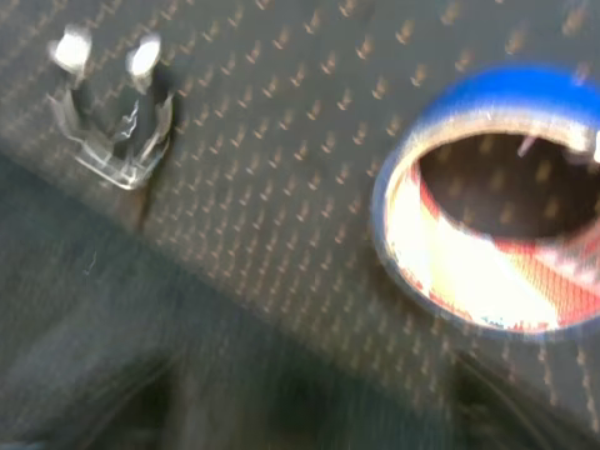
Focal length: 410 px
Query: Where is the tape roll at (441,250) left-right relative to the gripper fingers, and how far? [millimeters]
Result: right 55
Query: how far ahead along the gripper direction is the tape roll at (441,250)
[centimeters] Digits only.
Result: 8
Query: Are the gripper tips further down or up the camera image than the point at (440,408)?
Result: Up
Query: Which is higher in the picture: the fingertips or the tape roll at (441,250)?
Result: The tape roll at (441,250)
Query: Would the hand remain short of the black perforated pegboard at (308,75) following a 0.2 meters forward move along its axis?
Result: No
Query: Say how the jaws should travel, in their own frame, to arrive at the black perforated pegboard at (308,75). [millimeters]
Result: left 5, up 46, forward 134
